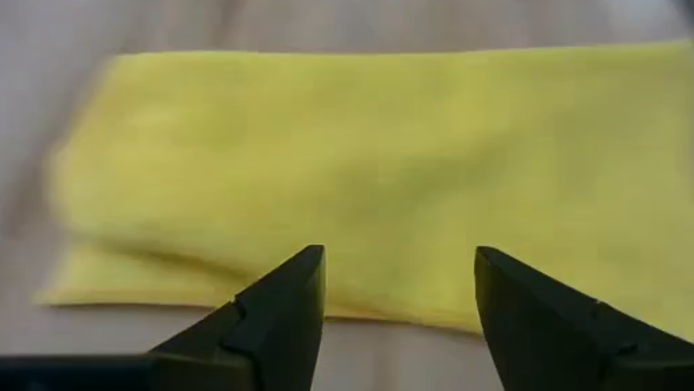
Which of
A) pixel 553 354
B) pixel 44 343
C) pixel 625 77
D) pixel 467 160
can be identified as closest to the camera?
pixel 553 354

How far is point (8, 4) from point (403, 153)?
0.209 m

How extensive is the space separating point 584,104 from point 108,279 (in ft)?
0.788

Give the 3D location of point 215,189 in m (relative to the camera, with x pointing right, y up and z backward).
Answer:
(-0.052, 0.003, -0.178)

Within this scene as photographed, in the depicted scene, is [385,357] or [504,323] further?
[385,357]

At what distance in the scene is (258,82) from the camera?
20.7 cm

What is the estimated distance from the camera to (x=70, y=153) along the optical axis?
0.587ft

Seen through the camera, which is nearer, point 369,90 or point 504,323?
point 504,323

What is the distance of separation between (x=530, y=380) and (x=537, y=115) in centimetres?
17.1

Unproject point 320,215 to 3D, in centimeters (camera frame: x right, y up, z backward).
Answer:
(-1.1, -0.8, -18.2)

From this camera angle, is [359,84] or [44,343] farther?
[359,84]

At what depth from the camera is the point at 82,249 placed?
0.165 metres

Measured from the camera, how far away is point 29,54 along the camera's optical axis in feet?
0.679

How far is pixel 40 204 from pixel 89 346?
2.39 inches

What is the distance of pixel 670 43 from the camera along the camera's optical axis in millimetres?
295

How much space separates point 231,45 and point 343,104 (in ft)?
0.234

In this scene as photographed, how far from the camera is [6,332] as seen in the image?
0.148 meters

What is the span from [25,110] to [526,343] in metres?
0.214

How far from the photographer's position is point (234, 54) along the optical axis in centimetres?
21.4

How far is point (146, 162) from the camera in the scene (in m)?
0.180

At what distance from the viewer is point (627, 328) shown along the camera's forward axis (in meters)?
0.064

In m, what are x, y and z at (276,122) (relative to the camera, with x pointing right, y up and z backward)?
(-0.032, 0.033, -0.200)

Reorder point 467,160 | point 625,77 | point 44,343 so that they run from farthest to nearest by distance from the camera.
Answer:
1. point 625,77
2. point 467,160
3. point 44,343
